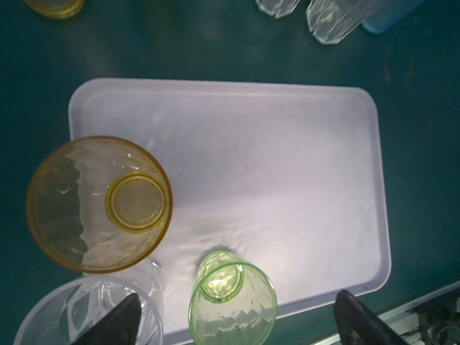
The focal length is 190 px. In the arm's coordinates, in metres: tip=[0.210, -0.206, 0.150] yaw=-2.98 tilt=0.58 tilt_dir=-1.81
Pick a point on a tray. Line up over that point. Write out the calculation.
Tray: pixel (268, 153)
Going straight down, the gripper lands at: (206, 243)
Offset right in the picture ~ 0.079 m
Offset up in the picture ~ 0.103 m
Picture right, in the arm's axes = (cos(yaw), sin(yaw)) = (cos(-2.98), sin(-2.98)) = (-0.987, -0.161)
Picture up, in the arm's axes = (-sin(yaw), cos(yaw)) = (0.161, -0.987)
Move = offset right * picture right + offset up * picture up = 0.079 * (-0.987, -0.161) + 0.103 * (0.161, -0.987) = (-0.061, -0.114) m
New position = tip + move = (0.210, -0.206) + (-0.061, -0.114) = (0.149, -0.320) m
Length of the move = sqrt((-0.061)**2 + (-0.114)**2) = 0.129 m
Already lined up (within 0.02 m)? 0.129 >= 0.02, so no
